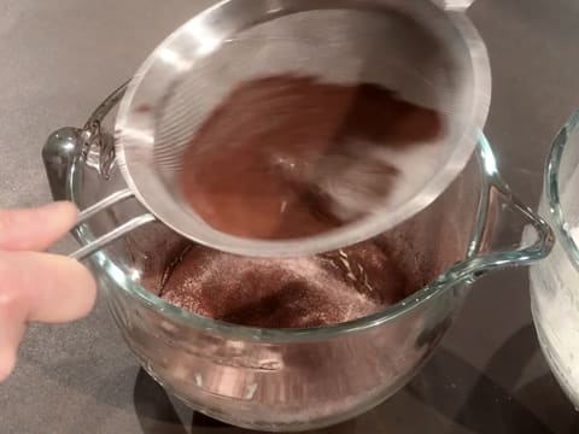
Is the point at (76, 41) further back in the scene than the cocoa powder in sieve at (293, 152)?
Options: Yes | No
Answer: Yes
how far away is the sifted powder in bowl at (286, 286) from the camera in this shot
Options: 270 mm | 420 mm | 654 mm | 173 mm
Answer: 654 mm
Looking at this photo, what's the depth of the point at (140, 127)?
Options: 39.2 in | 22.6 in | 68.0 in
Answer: 22.6 in
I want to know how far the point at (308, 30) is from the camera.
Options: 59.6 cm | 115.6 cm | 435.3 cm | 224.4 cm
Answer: 59.6 cm
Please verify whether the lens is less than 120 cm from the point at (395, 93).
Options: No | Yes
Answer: Yes
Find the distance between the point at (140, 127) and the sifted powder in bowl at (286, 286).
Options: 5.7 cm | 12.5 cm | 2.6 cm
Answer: 12.5 cm
